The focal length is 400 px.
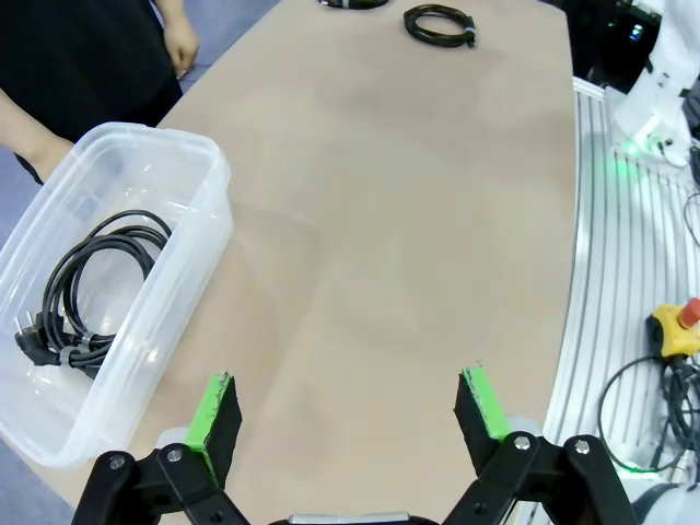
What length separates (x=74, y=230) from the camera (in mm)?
394

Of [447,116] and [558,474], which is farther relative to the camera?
[447,116]

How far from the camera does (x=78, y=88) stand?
1.663ft

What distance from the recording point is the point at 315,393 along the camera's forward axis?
35.8cm

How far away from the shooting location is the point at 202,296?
40.2 cm

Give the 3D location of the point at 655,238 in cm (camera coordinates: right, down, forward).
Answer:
(58.2, -5.7, 59.3)

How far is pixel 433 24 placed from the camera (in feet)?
2.09

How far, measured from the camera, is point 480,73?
1.852 feet

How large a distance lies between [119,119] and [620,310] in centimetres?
92.9

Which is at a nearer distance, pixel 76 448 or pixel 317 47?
pixel 76 448

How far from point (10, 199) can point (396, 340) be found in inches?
95.99

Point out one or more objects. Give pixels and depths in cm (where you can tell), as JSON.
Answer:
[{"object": "bin", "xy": [165, 318]}, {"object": "binned coil", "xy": [93, 280], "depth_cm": 39.9}]

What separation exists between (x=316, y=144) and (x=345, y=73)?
0.531 feet

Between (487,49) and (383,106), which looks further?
(487,49)

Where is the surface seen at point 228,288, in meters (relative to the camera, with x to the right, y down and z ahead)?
(-0.129, 0.020, 0.407)

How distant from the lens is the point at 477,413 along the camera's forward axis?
111mm

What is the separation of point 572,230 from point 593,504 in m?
0.44

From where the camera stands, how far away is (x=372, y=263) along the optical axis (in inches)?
16.42
